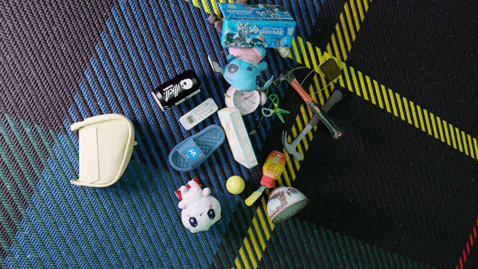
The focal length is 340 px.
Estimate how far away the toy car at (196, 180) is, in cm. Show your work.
Edge pixels: (176, 196), (199, 181)
True size ≈ 9.5 cm
Size in the image = sqrt((199 - 176)^2 + (196 - 181)^2) = 27 px
Distance = focal length * true size / size in the image = 340 * 9.5 / 27 = 119.6 cm
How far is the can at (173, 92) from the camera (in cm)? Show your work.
Edge pixels: (156, 102), (198, 78)
True size ≈ 15.4 cm
Size in the image = sqrt((198 - 156)^2 + (102 - 78)^2) = 48 px
Distance = focal length * true size / size in the image = 340 * 15.4 / 48 = 109.1 cm
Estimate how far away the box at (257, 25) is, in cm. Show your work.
Edge pixels: (223, 25), (296, 25)
True size ≈ 24.1 cm
Size in the image = 296 - 223 = 73 px
Distance = focal length * true size / size in the image = 340 * 24.1 / 73 = 112.2 cm
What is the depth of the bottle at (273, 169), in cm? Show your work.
Edge pixels: (280, 152), (265, 186)
True size ≈ 13.6 cm
Size in the image = sqrt((280 - 265)^2 + (186 - 152)^2) = 37 px
Distance = focal length * true size / size in the image = 340 * 13.6 / 37 = 125.0 cm
